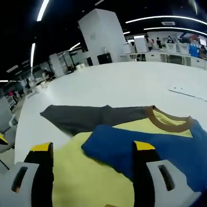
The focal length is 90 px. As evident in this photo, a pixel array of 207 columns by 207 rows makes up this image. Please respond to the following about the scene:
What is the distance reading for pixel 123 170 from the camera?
0.387ft

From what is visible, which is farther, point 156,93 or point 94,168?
point 156,93

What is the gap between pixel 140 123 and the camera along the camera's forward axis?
20.4 centimetres

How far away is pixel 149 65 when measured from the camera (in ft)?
2.114

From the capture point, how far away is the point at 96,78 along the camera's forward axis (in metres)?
0.654

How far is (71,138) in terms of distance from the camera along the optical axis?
0.652 ft

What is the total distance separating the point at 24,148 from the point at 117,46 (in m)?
3.126

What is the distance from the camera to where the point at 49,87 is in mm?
938

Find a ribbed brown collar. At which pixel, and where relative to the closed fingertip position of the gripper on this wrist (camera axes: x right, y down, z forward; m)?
[169,123], offset (0.160, -0.011, 0.040)

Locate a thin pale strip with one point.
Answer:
(192, 95)

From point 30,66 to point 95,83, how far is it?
614.7cm

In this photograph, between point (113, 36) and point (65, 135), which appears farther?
point (113, 36)

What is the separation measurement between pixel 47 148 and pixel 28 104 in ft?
2.571

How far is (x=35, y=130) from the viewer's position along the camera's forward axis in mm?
272

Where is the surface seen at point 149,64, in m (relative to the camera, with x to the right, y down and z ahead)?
(0.402, -0.325, 0.663)

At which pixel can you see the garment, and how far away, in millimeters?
(128, 151), 147 millimeters

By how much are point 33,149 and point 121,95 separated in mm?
324

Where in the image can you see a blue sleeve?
(158, 151)

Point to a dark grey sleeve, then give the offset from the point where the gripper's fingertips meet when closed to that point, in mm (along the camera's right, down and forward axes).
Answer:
(85, 116), offset (-51, -14, 153)

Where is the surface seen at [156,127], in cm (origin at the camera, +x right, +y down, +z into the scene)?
(12.0, 5.3, 17.8)

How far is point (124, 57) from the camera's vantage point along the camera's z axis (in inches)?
106.92

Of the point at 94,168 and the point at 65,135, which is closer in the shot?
the point at 94,168
